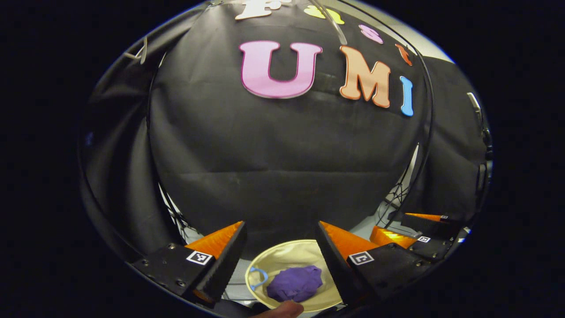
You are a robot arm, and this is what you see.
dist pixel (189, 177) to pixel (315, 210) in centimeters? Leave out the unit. 51
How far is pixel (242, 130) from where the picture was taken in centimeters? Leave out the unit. 43
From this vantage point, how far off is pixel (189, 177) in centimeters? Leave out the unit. 40
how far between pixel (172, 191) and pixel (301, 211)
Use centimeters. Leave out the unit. 52
